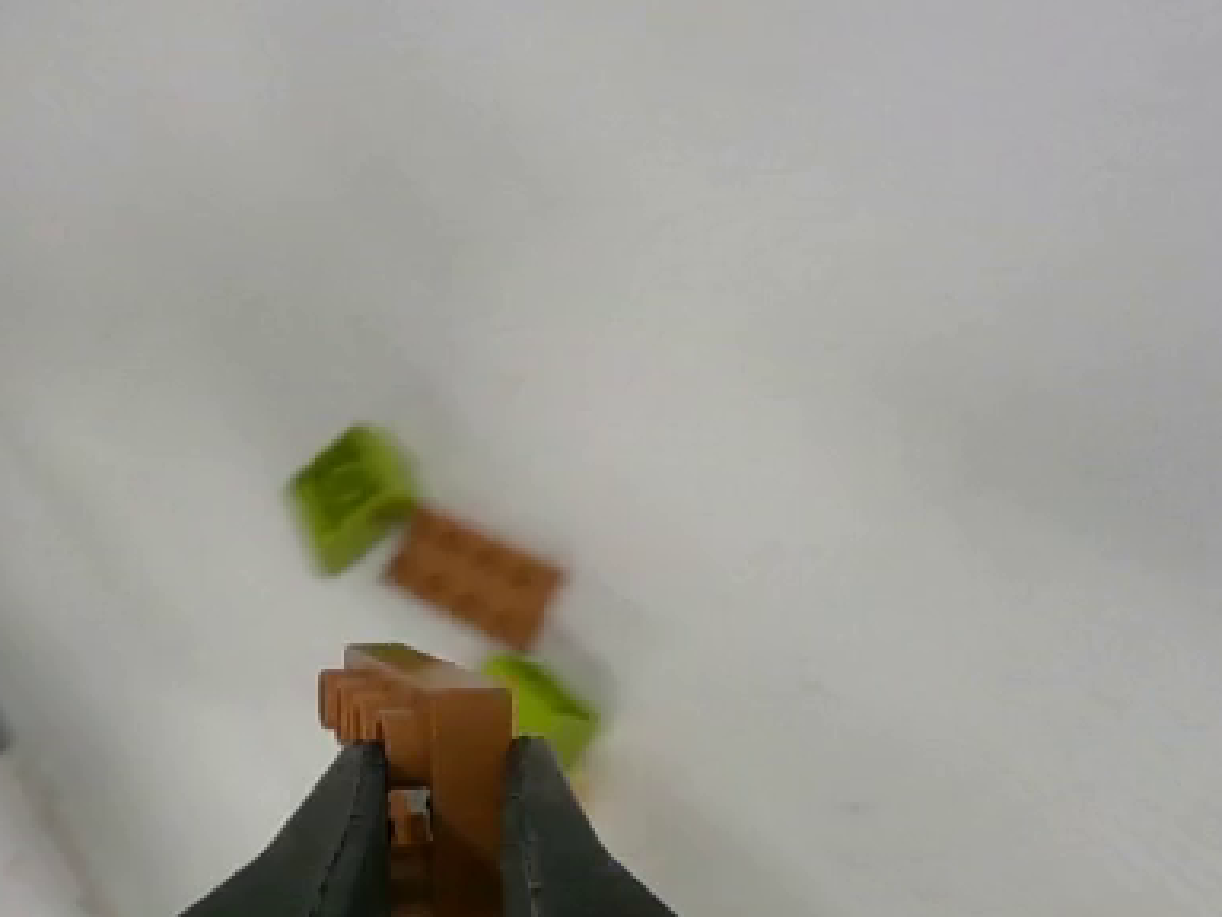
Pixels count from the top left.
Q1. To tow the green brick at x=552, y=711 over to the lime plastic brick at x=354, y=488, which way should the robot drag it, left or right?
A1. left

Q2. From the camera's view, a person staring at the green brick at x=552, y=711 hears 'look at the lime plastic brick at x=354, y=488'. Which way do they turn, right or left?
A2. left

